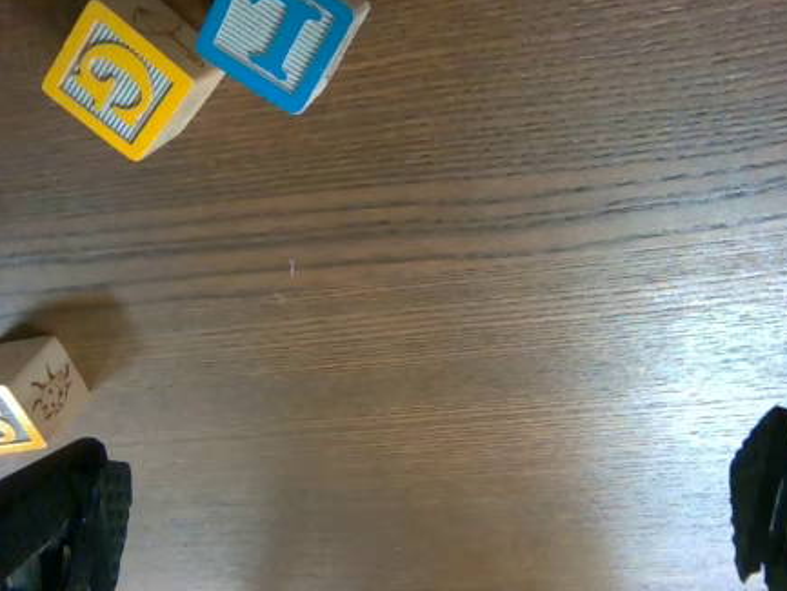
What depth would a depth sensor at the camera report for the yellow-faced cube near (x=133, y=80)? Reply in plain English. Around 15.2 centimetres.
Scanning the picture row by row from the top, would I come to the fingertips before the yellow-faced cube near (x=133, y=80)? No.
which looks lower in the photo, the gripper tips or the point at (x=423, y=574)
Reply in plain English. In the photo, the point at (x=423, y=574) appears lower than the gripper tips.
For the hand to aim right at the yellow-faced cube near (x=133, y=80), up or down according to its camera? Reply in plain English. Up, in the image.
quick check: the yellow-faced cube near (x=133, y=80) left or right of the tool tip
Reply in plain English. The answer is left.
